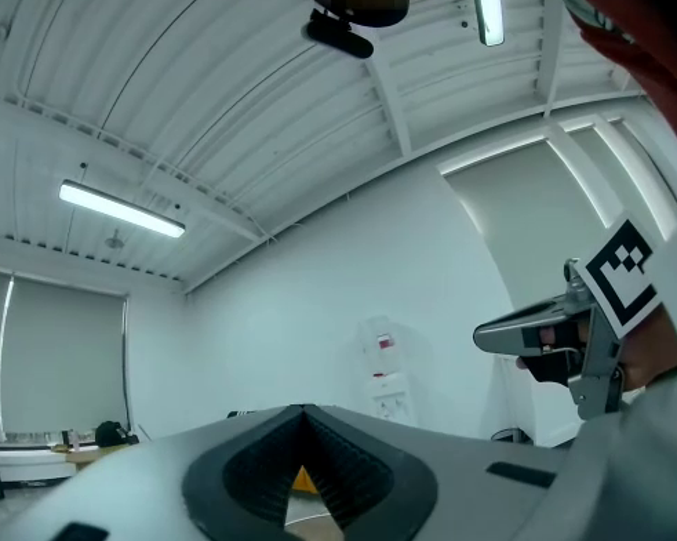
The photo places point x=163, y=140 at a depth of 1.17 meters.
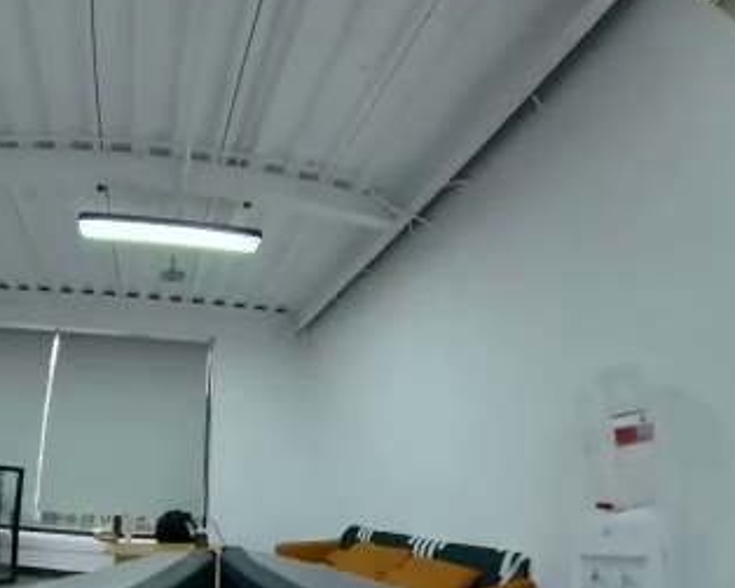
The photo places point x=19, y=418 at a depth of 2.10 meters.
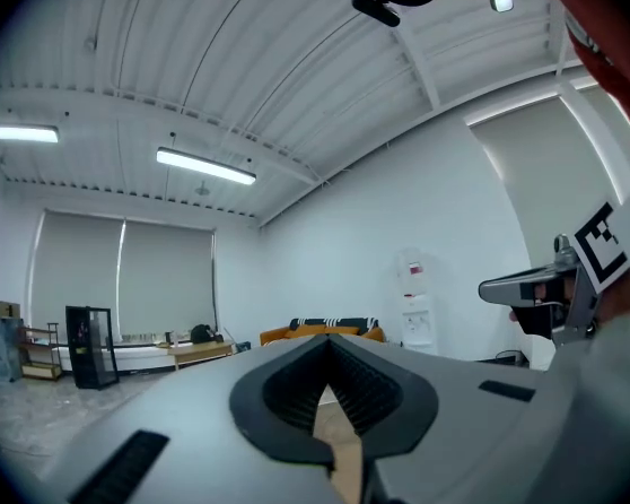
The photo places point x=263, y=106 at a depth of 1.38 meters.
